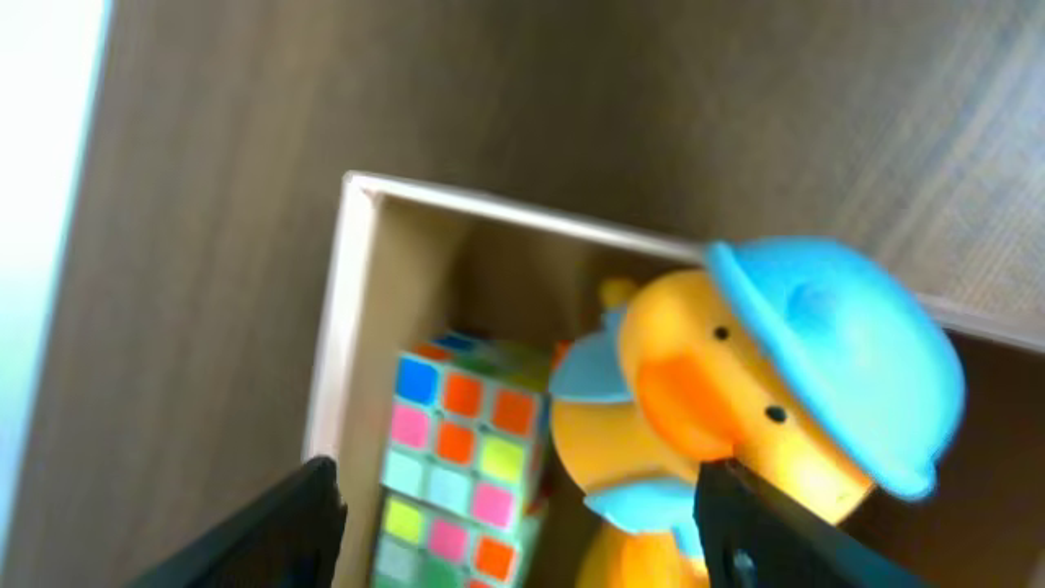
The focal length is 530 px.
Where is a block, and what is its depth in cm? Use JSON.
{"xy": [448, 489], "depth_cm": 19.9}
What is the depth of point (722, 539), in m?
0.084
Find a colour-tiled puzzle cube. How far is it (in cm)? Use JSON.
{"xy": [469, 410], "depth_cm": 19.2}
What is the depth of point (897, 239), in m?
0.196
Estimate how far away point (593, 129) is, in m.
0.224
